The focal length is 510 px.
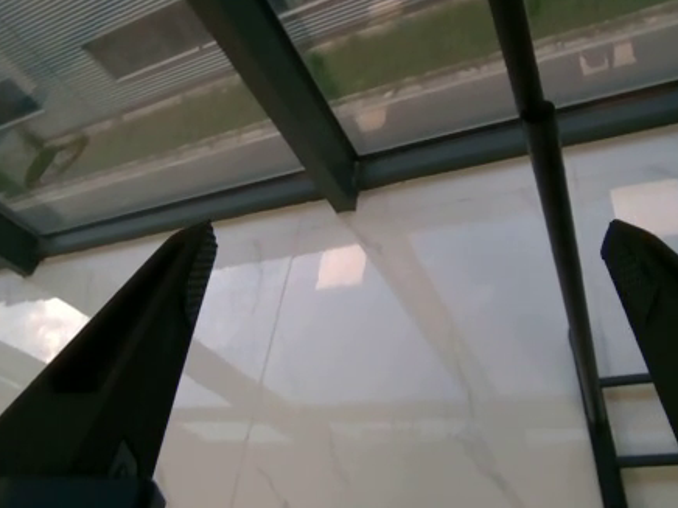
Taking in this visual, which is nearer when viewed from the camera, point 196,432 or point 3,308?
point 196,432

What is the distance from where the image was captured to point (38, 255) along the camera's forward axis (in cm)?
233.0

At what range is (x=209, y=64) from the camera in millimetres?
1439

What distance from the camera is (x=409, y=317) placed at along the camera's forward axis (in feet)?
4.096

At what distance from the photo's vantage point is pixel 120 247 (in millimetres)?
2054

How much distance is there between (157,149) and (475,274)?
1184 mm

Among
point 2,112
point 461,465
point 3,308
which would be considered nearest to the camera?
point 461,465

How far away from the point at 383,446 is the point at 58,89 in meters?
1.456

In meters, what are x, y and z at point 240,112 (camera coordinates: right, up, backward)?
(-0.304, 0.437, -1.571)

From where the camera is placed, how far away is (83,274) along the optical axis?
2.094m

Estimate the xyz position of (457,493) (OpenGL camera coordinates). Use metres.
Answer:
(0.236, -0.476, -0.991)

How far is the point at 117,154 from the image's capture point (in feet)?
6.010

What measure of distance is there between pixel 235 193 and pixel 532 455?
128.1cm

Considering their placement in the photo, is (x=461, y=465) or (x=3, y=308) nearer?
(x=461, y=465)

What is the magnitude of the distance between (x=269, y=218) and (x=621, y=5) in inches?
44.96

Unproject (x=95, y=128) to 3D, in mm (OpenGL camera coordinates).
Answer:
(-824, 427, -1743)

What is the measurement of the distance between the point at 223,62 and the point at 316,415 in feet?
3.229

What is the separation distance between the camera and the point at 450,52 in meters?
1.285

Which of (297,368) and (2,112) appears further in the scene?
(2,112)

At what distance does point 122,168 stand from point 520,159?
4.609ft

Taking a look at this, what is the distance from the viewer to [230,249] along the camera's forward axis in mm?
1690

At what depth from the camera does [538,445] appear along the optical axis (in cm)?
96.9

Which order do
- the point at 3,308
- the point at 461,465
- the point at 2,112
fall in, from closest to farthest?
the point at 461,465 → the point at 2,112 → the point at 3,308
